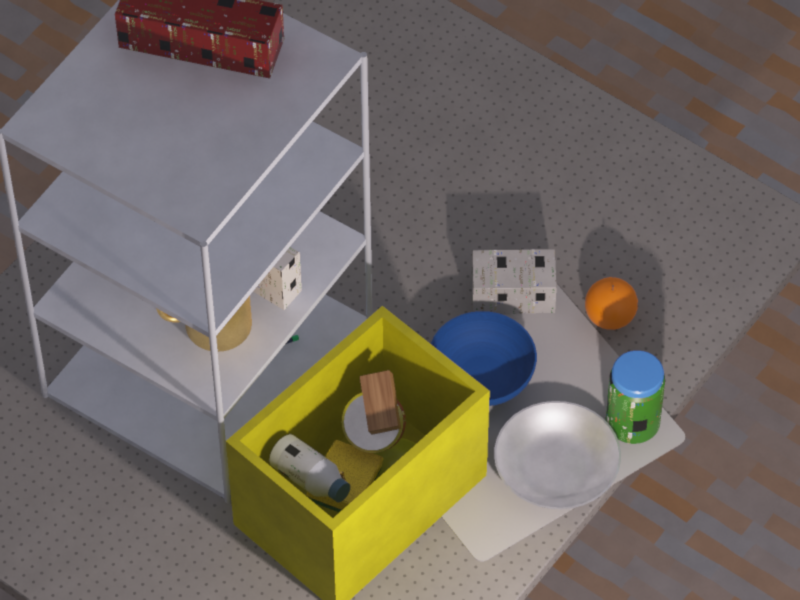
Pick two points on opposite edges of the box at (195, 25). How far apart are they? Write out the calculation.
Actual span ≈ 21.5 cm
Endpoints: (116, 9), (282, 43)
Span in pixels = √((282 − 116)² + (43 − 9)²) = 169 px
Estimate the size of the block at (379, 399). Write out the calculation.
Actual span ≈ 8.2 cm
Endpoints: (376, 373), (384, 431)
Span in pixels = √((384 − 376)² + (431 − 373)²) = 59 px
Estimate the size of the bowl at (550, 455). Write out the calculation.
Actual span ≈ 17.6 cm
Endpoints: (494, 455), (620, 455)
Span in pixels = 620 − 494 = 126 px
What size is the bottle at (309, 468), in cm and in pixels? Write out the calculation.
Actual span ≈ 12.1 cm
Endpoints: (275, 445), (347, 495)
Span in pixels = √((347 − 275)² + (495 − 445)²) = 88 px
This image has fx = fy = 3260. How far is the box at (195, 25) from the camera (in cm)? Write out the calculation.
Distance from the camera = focal length × actual span ÷ span in pixels = 3260 × 21.5 ÷ 169 = 414.7 cm
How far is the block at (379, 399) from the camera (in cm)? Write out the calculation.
Distance from the camera = focal length × actual span ÷ span in pixels = 3260 × 8.2 ÷ 59 = 453.1 cm
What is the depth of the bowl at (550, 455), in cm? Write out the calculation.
Distance from the camera = focal length × actual span ÷ span in pixels = 3260 × 17.6 ÷ 126 = 455.4 cm
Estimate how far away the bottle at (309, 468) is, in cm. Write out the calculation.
Distance from the camera = focal length × actual span ÷ span in pixels = 3260 × 12.1 ÷ 88 = 448.2 cm
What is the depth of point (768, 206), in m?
4.822
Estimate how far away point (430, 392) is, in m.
4.489
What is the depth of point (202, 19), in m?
4.138
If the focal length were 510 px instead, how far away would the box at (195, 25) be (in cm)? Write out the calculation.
Distance from the camera = focal length × actual span ÷ span in pixels = 510 × 21.5 ÷ 169 = 64.9 cm
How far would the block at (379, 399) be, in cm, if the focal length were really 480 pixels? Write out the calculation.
Distance from the camera = focal length × actual span ÷ span in pixels = 480 × 8.2 ÷ 59 = 66.7 cm
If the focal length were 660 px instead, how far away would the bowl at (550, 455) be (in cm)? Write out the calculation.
Distance from the camera = focal length × actual span ÷ span in pixels = 660 × 17.6 ÷ 126 = 92.2 cm
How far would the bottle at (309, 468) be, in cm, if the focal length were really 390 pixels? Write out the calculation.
Distance from the camera = focal length × actual span ÷ span in pixels = 390 × 12.1 ÷ 88 = 53.6 cm
